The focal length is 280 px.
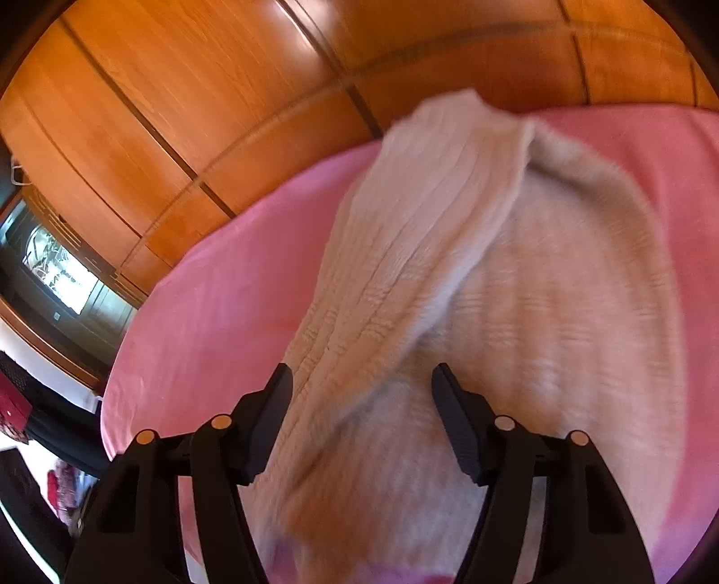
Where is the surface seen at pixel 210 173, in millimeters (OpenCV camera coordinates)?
(-312, -274, 484)

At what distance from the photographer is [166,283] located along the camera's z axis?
611mm

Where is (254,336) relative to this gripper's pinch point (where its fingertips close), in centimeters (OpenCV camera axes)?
(-12.3, 0.1, 18.1)

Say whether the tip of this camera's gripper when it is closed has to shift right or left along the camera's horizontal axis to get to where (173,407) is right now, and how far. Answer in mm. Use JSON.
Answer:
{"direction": "left", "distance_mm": 282}

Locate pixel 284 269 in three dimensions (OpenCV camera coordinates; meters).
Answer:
(-0.093, -0.044, 0.343)

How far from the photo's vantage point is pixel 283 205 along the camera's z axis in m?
0.44

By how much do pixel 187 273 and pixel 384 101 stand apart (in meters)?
0.53

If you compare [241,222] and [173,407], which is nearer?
[173,407]

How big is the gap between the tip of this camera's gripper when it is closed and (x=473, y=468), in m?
0.07

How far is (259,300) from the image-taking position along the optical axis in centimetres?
33.8

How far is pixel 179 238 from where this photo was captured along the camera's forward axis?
645 mm

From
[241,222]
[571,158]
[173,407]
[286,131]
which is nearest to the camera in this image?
[571,158]

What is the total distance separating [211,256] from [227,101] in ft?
1.00

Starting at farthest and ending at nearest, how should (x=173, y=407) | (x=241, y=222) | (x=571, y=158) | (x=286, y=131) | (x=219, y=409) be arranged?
(x=241, y=222), (x=286, y=131), (x=173, y=407), (x=219, y=409), (x=571, y=158)

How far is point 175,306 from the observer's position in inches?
19.51

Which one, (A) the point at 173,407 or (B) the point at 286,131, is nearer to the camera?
(A) the point at 173,407

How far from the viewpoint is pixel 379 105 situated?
14.49 inches

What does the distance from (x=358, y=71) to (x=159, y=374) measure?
0.61 metres

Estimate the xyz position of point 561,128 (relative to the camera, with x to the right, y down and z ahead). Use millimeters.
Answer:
(262, -227, 238)

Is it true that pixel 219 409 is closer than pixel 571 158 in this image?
No

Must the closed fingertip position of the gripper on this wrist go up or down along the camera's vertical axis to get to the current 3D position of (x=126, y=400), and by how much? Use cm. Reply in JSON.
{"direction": "down", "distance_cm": 18.6}

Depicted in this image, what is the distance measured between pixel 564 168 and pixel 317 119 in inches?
15.08

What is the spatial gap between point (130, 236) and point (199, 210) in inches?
12.41

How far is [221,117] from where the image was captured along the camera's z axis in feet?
1.25

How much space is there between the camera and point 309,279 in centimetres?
30.8

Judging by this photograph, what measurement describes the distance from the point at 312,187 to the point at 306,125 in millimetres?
120

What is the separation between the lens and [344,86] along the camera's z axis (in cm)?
34.1
